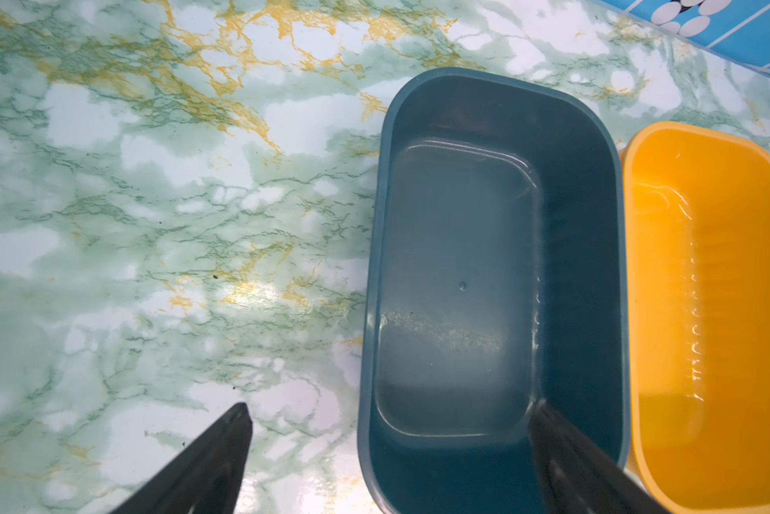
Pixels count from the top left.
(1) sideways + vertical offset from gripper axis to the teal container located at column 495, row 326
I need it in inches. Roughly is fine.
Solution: right: 4, then down: 3
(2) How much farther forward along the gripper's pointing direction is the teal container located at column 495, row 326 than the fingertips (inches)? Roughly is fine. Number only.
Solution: 5
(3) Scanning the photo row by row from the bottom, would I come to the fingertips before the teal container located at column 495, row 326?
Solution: yes
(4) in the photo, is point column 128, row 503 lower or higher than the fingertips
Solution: lower
